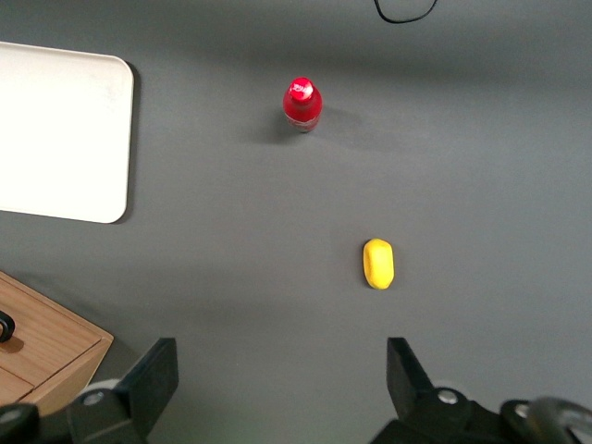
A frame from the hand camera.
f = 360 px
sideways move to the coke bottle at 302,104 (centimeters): right 1.0
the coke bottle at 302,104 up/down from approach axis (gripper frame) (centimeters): up 15.3
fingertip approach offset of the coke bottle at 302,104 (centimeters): 27.2
